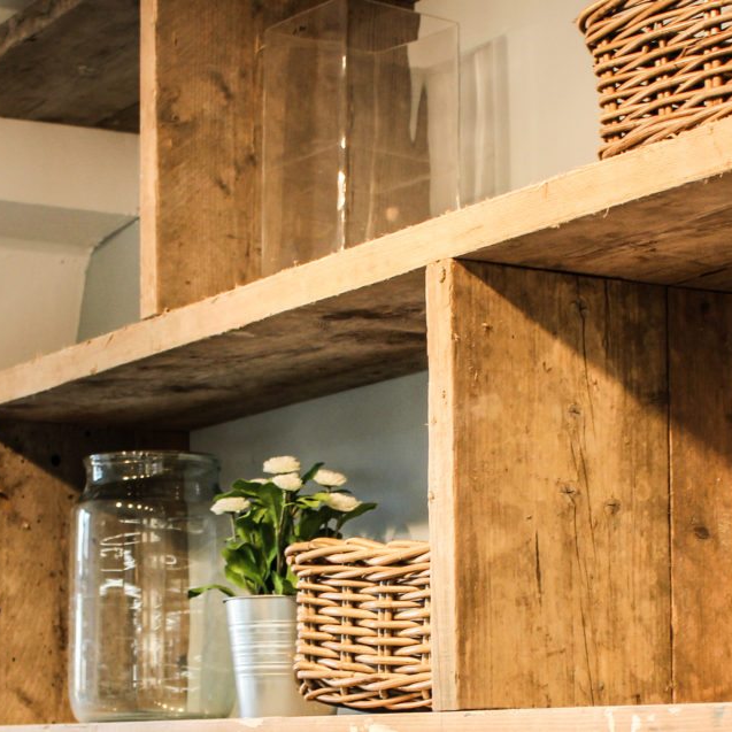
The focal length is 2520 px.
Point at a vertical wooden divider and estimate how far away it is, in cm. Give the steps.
Location: (575, 490)
Edges: (554, 275), (596, 701)
Span in pixels = √((596 - 554)² + (701 - 275)²) = 428 px
Real span ≈ 31.7 cm
Depth = focal length · real span / span in pixels = 2520 · 31.7 / 428 = 186.6 cm
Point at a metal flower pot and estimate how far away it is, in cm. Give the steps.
Location: (267, 656)
Edges: (252, 595), (280, 716)
Span in pixels = √((280 - 252)² + (716 - 595)²) = 124 px
Real span ≈ 10.6 cm
Depth = focal length · real span / span in pixels = 2520 · 10.6 / 124 = 215.4 cm
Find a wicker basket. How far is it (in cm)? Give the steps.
Location: (364, 623)
Edges: (351, 539), (378, 710)
Span in pixels = √((378 - 351)² + (710 - 539)²) = 173 px
Real span ≈ 13.2 cm
Depth = focal length · real span / span in pixels = 2520 · 13.2 / 173 = 192.3 cm
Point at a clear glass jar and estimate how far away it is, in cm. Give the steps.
Location: (147, 591)
Edges: (147, 452), (147, 718)
Span in pixels = 718 - 452 = 266 px
Real span ≈ 25.6 cm
Depth = focal length · real span / span in pixels = 2520 · 25.6 / 266 = 242.5 cm
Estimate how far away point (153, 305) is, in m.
2.196
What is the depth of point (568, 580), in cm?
185.1
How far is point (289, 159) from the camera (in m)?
2.241
